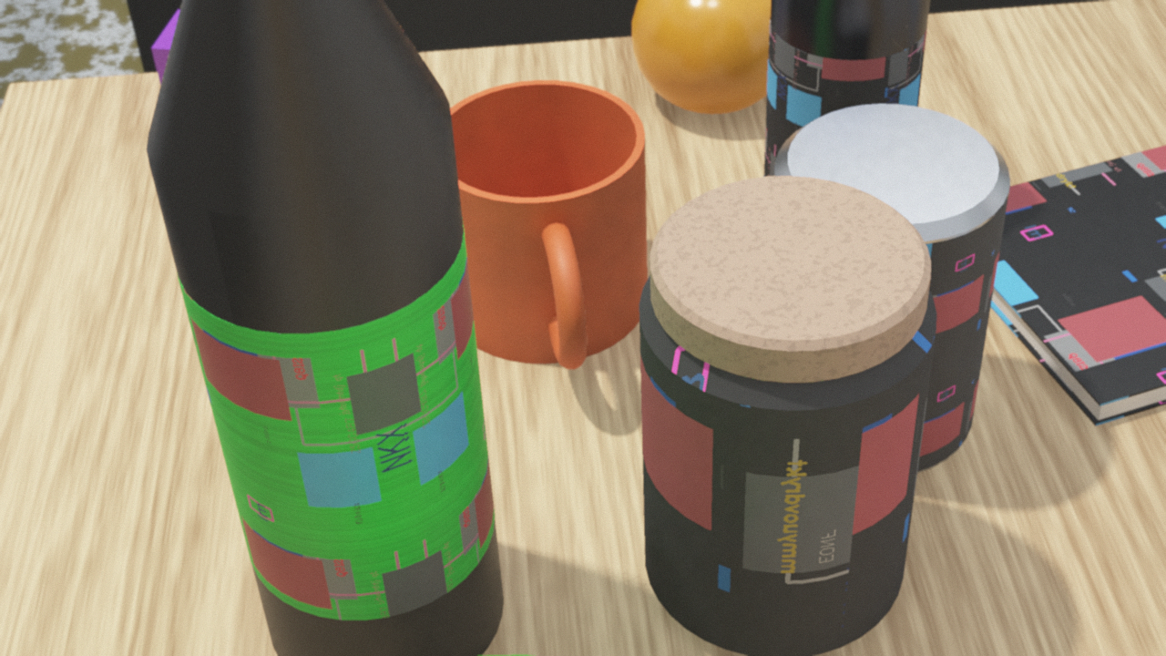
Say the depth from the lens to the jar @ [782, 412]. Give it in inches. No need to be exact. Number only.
17
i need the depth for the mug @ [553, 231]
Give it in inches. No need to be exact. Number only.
22
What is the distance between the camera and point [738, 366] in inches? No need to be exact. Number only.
17
